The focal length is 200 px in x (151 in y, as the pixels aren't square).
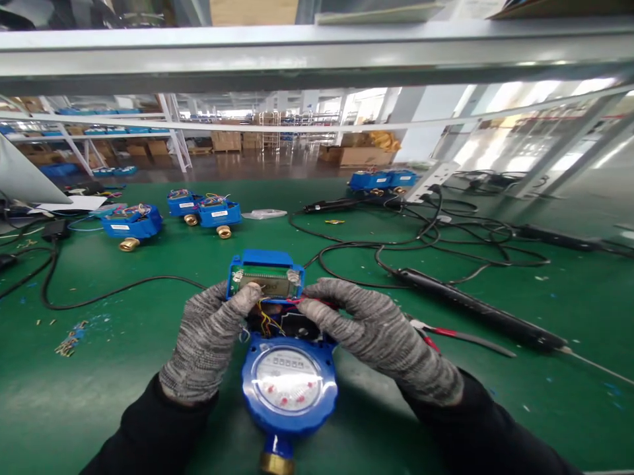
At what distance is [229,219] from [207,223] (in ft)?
0.200

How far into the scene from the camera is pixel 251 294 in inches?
6.87

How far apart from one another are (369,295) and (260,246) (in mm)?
390

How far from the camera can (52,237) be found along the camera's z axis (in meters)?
0.405

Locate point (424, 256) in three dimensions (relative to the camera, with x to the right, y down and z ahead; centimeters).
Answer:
(24.3, 6.1, 59.0)

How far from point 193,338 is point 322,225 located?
0.567m

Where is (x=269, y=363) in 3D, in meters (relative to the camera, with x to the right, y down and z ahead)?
(-0.047, 0.167, 0.201)

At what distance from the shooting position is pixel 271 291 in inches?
7.81

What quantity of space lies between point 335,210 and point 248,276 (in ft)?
2.176

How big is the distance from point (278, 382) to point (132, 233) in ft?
1.659

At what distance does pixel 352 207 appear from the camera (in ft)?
2.780

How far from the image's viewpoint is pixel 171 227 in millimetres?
571

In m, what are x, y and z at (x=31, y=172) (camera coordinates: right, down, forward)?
(-0.818, -0.256, 0.381)

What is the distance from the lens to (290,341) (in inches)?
8.56

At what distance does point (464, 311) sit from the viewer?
16.10 inches

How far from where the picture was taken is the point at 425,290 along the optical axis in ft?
1.414

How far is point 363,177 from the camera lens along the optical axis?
94.5 cm
